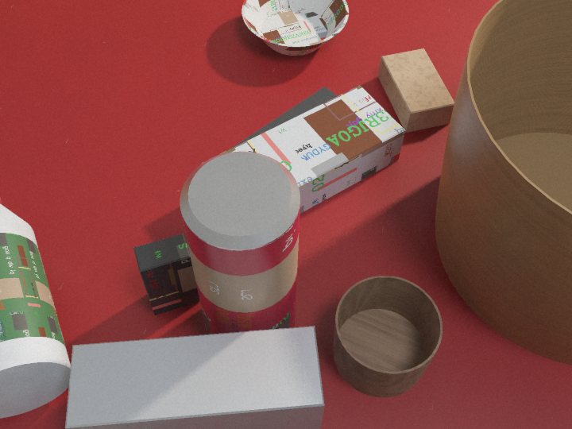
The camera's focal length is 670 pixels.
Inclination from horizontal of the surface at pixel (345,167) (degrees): 89
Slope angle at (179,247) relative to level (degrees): 0
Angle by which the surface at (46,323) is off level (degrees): 61
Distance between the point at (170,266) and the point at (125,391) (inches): 3.0
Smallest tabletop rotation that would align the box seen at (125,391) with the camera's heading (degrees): 84
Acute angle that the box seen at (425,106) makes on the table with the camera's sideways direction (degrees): 75
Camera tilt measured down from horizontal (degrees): 56
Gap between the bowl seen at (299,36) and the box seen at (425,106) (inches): 1.5
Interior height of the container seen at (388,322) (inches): 1.5
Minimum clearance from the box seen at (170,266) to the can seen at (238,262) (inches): 0.3
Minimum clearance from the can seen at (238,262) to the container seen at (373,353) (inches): 0.9
